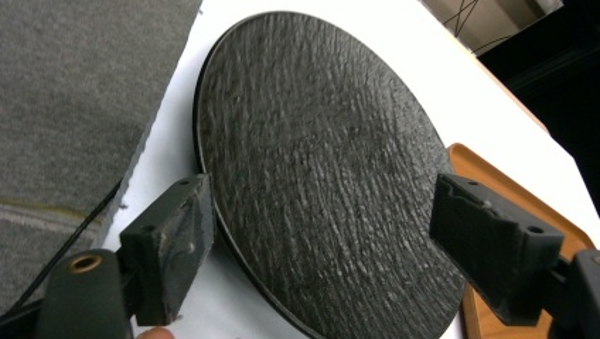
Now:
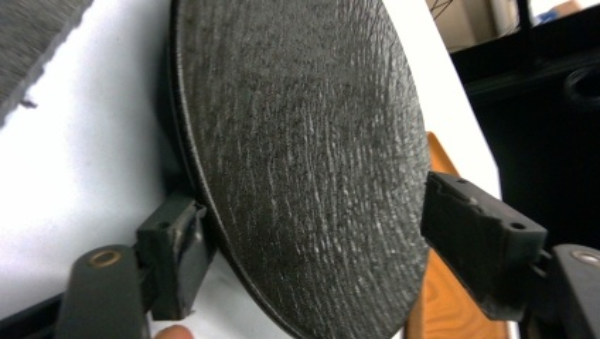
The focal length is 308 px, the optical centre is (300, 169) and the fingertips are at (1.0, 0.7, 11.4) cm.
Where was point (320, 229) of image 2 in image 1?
[342, 255]
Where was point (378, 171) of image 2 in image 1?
[398, 194]
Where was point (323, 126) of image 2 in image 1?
[332, 169]
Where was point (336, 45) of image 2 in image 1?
[334, 99]
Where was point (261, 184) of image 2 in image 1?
[279, 228]
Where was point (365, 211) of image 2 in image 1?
[389, 233]
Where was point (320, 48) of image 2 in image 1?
[319, 107]
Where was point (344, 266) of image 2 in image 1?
[371, 284]
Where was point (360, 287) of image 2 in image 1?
[390, 301]
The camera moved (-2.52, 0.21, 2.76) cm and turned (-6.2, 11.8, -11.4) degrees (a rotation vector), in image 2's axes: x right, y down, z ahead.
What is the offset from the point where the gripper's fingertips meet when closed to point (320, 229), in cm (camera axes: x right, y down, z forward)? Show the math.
In image 1: (342, 255)
Lens distortion: small
With the camera's turn undone = (342, 255) rotated by (6.2, -11.8, 11.4) degrees = (264, 220)
Parallax in x = 264 − 320 = -56 px
Pixels from centre = 264 − 300 = -36 px
Depth = (focal length × move right − pixels from centre × move ahead) / parallax = (308 × (-2.52) − (-36) × 2.76) / (-56) = (-776.16 − (-99.36)) / (-56) = -676.8 / (-56) = 12.1 cm
Right of the camera = (x − centre x) × depth / focal length = (320 − 300) × 12.1 / 308 = 0.8 cm
Down from the camera = (y − centre y) × depth / focal length = (229 − 169) × 12.1 / 308 = 2.4 cm
Offset = (right, down, depth) − fingertips = (0.8, 2.4, 12.1) − (1.0, 0.7, 11.4) = (-0.2, 1.7, 0.7) cm
Is that point where the fingertips would close? maybe
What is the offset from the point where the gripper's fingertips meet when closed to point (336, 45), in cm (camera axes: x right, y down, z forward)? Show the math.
In image 1: (334, 99)
Lens distortion: small
With the camera's turn undone = (334, 99) rotated by (6.2, -11.8, 11.4) degrees = (288, 66)
Parallax in x = 288 − 336 = -48 px
Pixels from centre = 288 − 300 = -12 px
Depth = (focal length × move right − pixels from centre × move ahead) / parallax = (308 × (-2.52) − (-12) × 2.76) / (-48) = (-776.16 − (-33.12)) / (-48) = -743.04 / (-48) = 15.5 cm
Right of the camera = (x − centre x) × depth / focal length = (336 − 300) × 15.5 / 308 = 1.8 cm
Down from the camera = (y − centre y) × depth / focal length = (45 − 169) × 15.5 / 308 = -6.2 cm
Offset = (right, down, depth) − fingertips = (1.8, -6.2, 15.5) − (1.0, 0.7, 11.4) = (0.8, -6.9, 4.1) cm
Is that point where the fingertips would close? no
